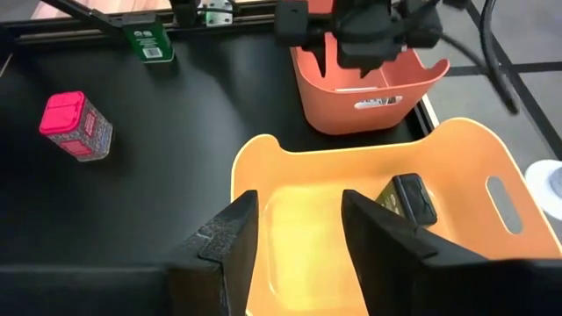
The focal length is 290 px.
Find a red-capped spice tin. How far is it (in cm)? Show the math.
Pixel: (75, 125)
Endpoints: (63, 148), (92, 106)
Apparent size = √((92 - 63)² + (148 - 106)²) = 51 px
True size ≈ 6.9 cm
Depth = focal length × true size / apparent size = 290 × 6.9 / 51 = 39.2 cm
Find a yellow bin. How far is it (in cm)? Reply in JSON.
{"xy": [305, 284], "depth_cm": 33.2}
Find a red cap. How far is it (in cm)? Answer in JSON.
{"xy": [65, 104], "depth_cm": 38.1}
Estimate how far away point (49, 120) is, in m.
0.367
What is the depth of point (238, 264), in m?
0.071
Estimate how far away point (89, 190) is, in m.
0.406
